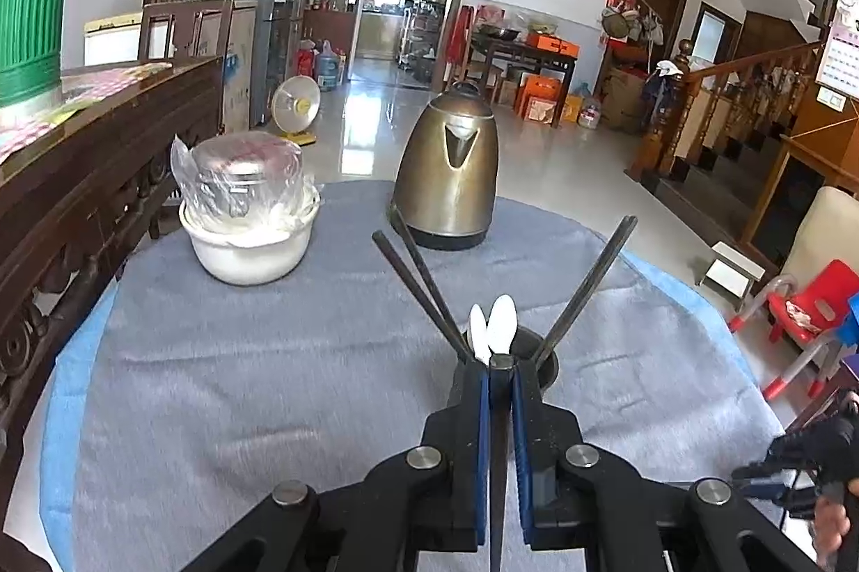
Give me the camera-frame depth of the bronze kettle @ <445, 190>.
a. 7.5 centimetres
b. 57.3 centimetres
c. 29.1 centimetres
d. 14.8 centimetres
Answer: b.
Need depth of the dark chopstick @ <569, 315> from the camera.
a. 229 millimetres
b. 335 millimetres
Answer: b.
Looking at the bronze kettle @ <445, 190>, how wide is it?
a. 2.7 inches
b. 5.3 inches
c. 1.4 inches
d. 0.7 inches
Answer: b.
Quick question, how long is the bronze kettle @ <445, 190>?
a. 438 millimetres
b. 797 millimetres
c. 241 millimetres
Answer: c.
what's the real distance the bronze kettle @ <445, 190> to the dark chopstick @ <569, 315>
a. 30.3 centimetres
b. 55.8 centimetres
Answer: a.
